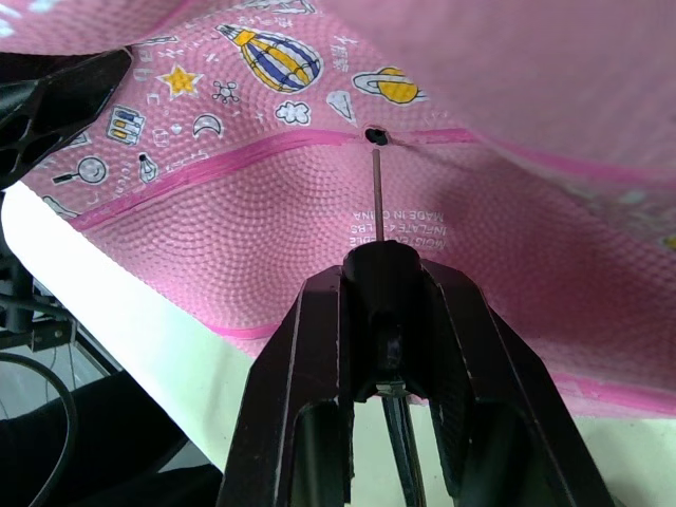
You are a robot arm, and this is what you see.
**Question:** Check the photo: how much farther is the spot at pixel (138, 356) than the spot at pixel (183, 183)?
(A) 20.9 centimetres
(B) 45.3 centimetres
(C) 97.9 centimetres
(D) 9.7 centimetres
**Answer:** (A)

**Question:** Check the photo: how much farther is the spot at pixel (617, 320) than the spot at pixel (551, 395)?
(A) 1.1 centimetres
(B) 0.5 centimetres
(C) 2.3 centimetres
**Answer:** (C)

**Question:** Check the photo: how much farther is the spot at pixel (100, 304) than the spot at pixel (652, 254)?
(A) 27.3 centimetres
(B) 251.4 centimetres
(C) 120.0 centimetres
(D) 57.3 centimetres
**Answer:** (A)

